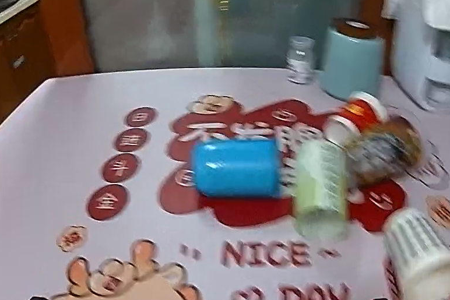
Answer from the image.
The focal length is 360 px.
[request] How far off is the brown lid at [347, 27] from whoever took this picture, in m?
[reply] 0.532m
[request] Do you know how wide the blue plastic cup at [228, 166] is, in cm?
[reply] 6.8cm
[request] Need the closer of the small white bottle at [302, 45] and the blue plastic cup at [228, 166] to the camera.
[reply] the blue plastic cup
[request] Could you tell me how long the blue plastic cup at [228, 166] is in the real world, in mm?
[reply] 100mm
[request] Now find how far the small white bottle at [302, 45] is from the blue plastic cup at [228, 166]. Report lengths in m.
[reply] 0.350m
